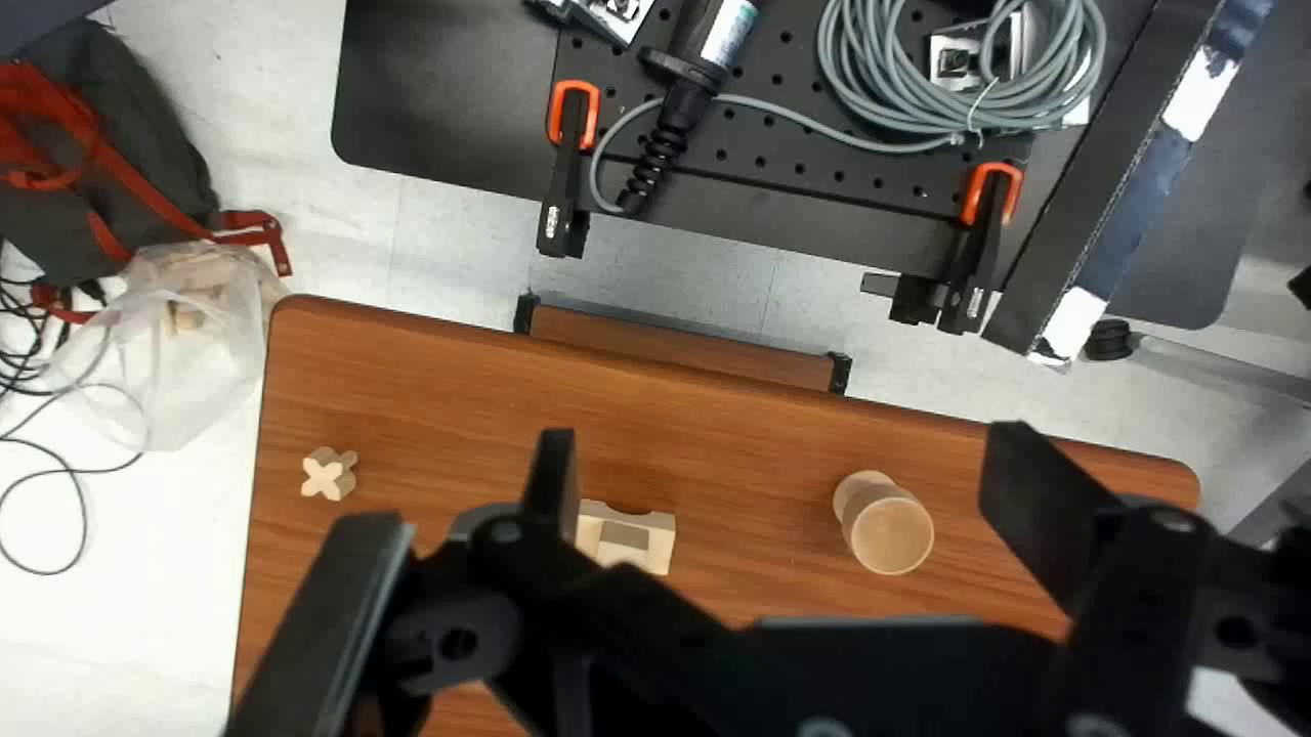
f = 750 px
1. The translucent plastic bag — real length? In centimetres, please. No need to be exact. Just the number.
36
